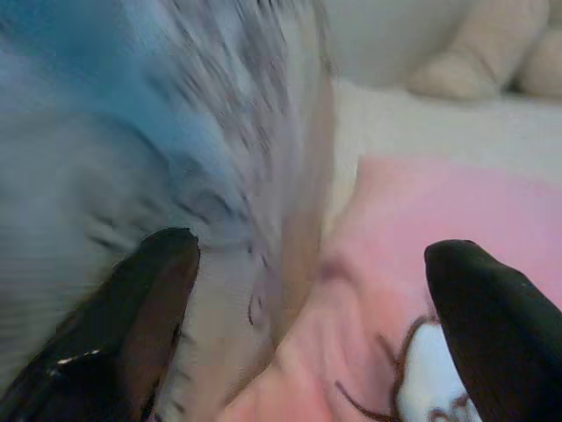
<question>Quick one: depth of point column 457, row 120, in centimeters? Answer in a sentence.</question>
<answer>Point column 457, row 120 sits about 80.5cm away.</answer>
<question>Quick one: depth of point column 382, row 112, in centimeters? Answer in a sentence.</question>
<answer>Point column 382, row 112 sits about 83.8cm away.</answer>
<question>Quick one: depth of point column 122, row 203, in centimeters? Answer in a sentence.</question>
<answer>Point column 122, row 203 sits about 9.6cm away.</answer>
